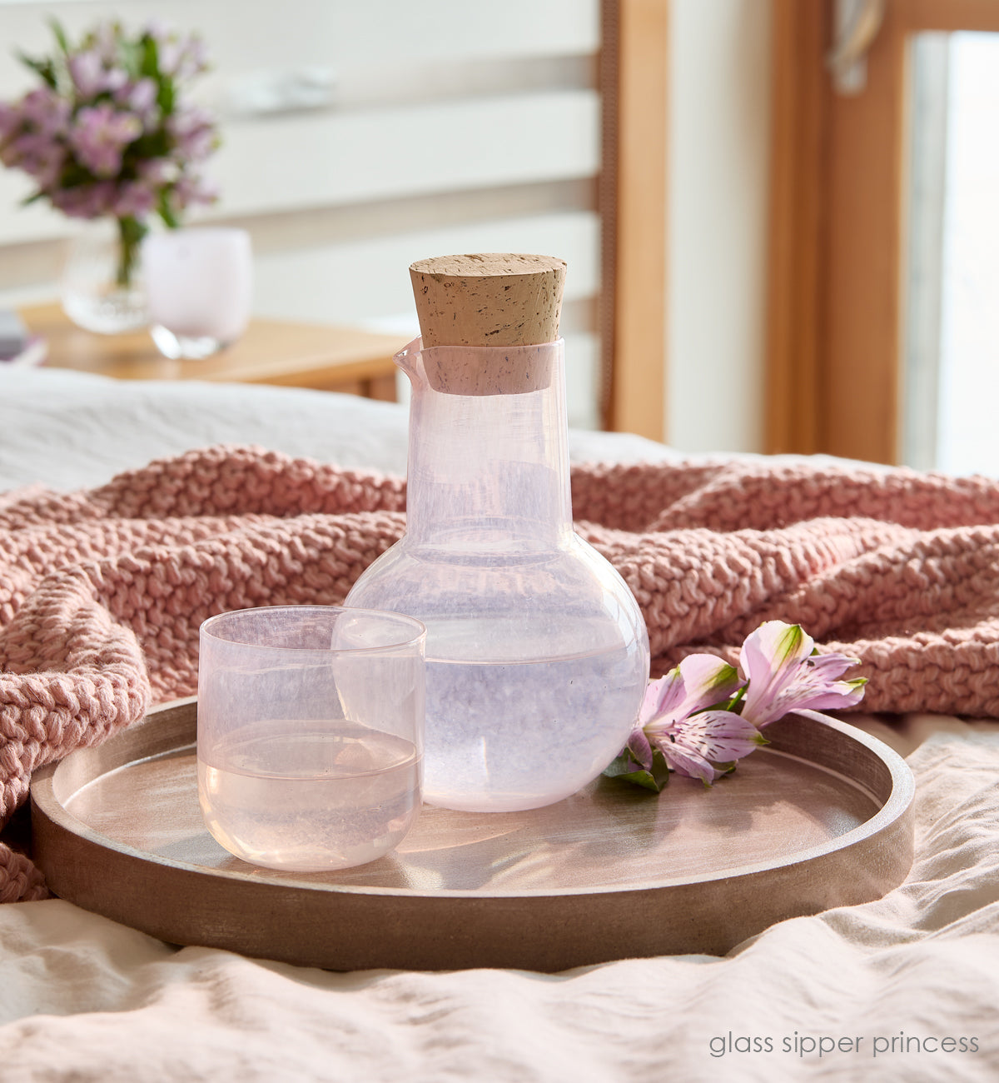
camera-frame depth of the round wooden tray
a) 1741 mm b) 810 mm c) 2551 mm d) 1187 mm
b)
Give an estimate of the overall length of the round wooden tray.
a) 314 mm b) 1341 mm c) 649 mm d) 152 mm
a)
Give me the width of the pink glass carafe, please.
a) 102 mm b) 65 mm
a)
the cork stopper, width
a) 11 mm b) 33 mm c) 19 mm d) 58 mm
d)
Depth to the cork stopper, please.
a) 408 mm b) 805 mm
b)
